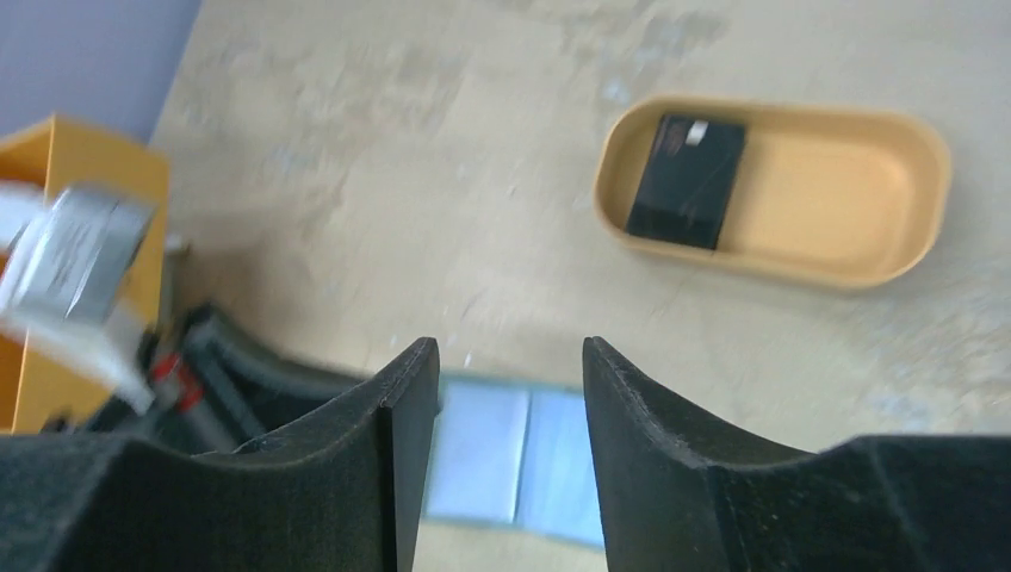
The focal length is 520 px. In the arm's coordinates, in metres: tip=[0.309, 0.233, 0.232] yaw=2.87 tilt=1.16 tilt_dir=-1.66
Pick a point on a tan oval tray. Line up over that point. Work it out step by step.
Tan oval tray: pixel (844, 172)
Going straight down, the gripper lands at: (636, 385)
Gap right in the image ≈ 0.139 m
Gap up in the image ≈ 0.128 m
Image right, in the arm's axes = (cos(yaw), sin(yaw)) = (cos(2.87), sin(2.87)) = (-0.963, 0.268)
Image up, in the arm's axes = (-sin(yaw), cos(yaw)) = (-0.268, -0.963)
Move = gap right × image right + gap up × image up = 0.139 × (-0.963, 0.268) + 0.128 × (-0.268, -0.963) = (-0.168, -0.086) m
Target = tip + move = (0.309, 0.233) + (-0.168, -0.086) = (0.141, 0.147) m
Distance to move = √((-0.168)² + (-0.086)²) = 0.189 m
Already lined up (within 0.02 m)? 0.189 ≥ 0.02, so no
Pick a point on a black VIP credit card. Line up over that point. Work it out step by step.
Black VIP credit card: pixel (686, 185)
Going straight down, the gripper lands at: (636, 385)
Gap right in the image ≈ 0.045 m
Gap up in the image ≈ 0.123 m
Image right, in the arm's axes = (cos(yaw), sin(yaw)) = (cos(2.87), sin(2.87)) = (-0.963, 0.268)
Image up, in the arm's axes = (-sin(yaw), cos(yaw)) = (-0.268, -0.963)
Move = gap right × image right + gap up × image up = 0.045 × (-0.963, 0.268) + 0.123 × (-0.268, -0.963) = (-0.076, -0.106) m
Target = tip + move = (0.309, 0.233) + (-0.076, -0.106) = (0.233, 0.127) m
Distance to move = √((-0.076)² + (-0.106)²) = 0.130 m
Already lined up (within 0.02 m)? 0.130 ≥ 0.02, so no
